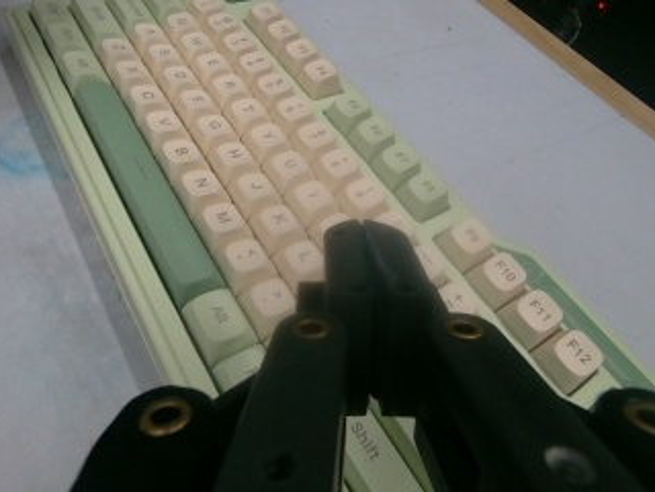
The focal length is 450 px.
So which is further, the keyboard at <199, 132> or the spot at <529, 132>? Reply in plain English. The more distant is the spot at <529, 132>.
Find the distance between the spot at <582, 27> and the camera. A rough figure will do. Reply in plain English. 1.67m from the camera.
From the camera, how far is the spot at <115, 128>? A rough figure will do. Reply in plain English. Approximately 0.18m.
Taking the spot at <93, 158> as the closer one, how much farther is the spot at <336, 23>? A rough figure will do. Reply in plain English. Roughly 0.16m.
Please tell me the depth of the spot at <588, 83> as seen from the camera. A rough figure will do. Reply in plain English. It's roughly 0.42m from the lens.
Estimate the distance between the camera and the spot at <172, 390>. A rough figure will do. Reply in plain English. Around 0.06m.
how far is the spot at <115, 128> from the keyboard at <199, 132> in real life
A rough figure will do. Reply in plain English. I'd say 0.03m.
